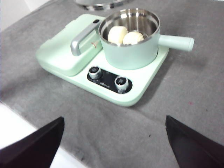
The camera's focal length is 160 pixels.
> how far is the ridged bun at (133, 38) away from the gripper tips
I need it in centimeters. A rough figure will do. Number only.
32
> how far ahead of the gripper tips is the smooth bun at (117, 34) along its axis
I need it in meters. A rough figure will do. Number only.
0.33
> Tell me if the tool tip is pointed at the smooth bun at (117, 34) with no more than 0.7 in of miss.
no
